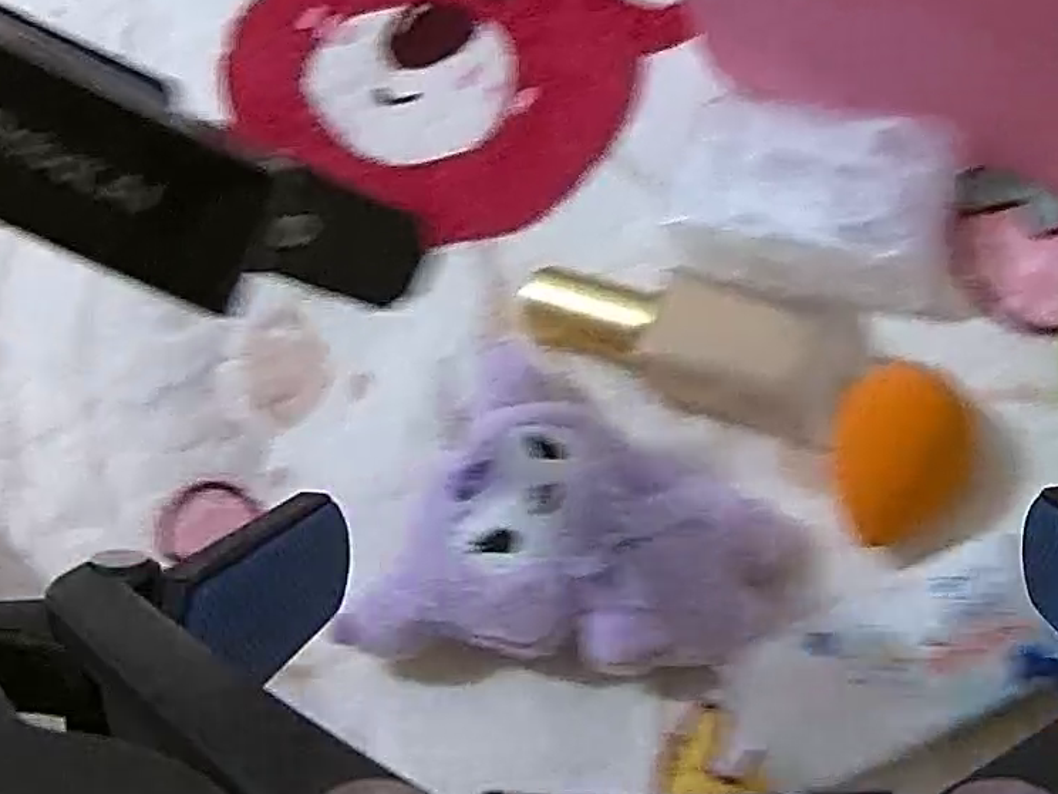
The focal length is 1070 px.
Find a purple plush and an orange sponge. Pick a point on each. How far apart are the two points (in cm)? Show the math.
Purple plush: at (543, 544), depth ≈ 26.2 cm
Orange sponge: at (899, 450), depth ≈ 27.2 cm
Gap across the image ≈ 9.5 cm
Depth gap = 27.2 − 26.2 = 1.0 cm
Straight-line distance = √(gap across the image² + depth gap²) = √(9.5² + 1.0²) = 9.6 cm
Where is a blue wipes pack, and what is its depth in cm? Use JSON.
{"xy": [926, 642], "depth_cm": 24.3}
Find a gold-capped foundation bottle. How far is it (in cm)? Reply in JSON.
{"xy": [698, 352], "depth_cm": 30.6}
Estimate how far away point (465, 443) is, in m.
0.294
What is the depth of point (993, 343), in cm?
31.2
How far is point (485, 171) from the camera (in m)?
0.389
